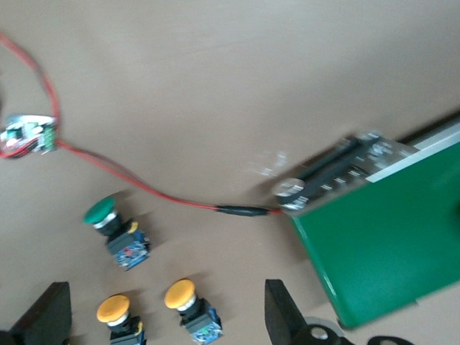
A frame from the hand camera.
**Question:** If the green cap seen at x=104, y=206 were moved to the other side of the yellow cap seen at x=181, y=291, which way would it travel in the picture, right or left? Format: JSON
**Answer:** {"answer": "right"}

**Question:** For an observer opposite the camera and looking at it, does the yellow cap seen at x=181, y=291 appear to the right of the green cap seen at x=104, y=206? Format: JSON
**Answer:** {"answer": "no"}

